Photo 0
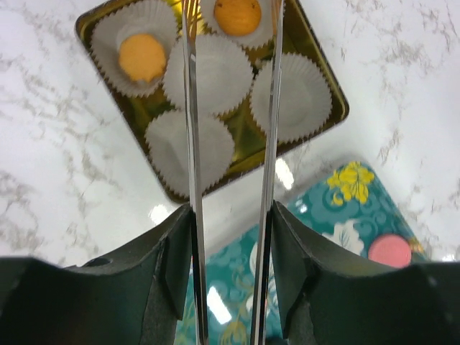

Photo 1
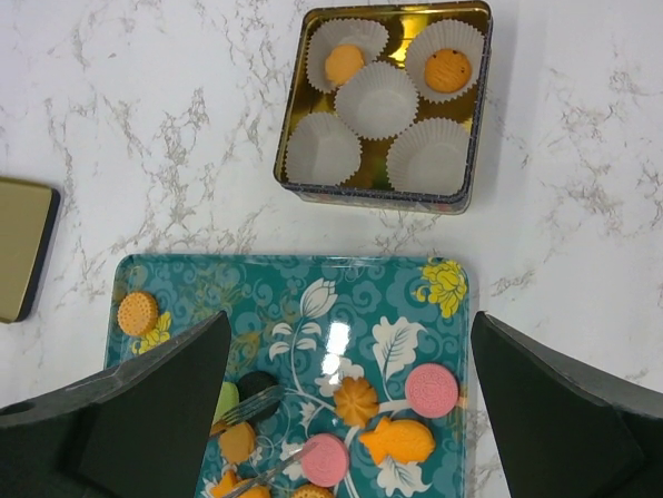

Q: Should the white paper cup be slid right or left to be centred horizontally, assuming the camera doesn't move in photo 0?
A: right
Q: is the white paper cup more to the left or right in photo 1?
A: right
